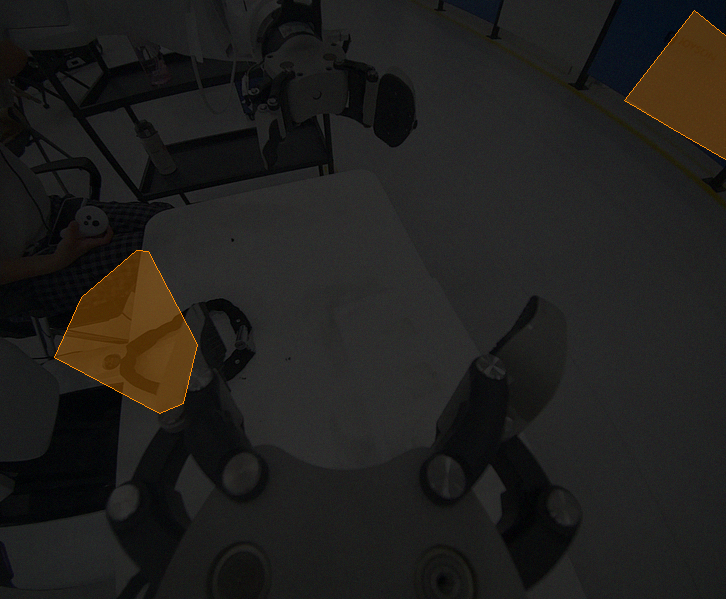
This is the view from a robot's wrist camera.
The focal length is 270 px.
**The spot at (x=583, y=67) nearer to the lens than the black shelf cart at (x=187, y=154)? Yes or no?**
No

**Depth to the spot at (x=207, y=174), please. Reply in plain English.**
Its depth is about 100.9 cm.

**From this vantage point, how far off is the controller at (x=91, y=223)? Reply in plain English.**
62.3 cm.

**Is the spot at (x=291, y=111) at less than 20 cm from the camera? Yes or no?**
No

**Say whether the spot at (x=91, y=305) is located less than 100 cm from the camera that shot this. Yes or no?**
Yes

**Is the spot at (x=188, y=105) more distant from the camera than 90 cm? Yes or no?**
Yes

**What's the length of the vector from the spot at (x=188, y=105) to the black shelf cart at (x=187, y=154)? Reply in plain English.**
Around 166.3 cm.

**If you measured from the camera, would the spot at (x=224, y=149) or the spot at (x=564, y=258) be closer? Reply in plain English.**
The spot at (x=224, y=149).

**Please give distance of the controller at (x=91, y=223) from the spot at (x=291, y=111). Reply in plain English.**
About 69.5 cm.

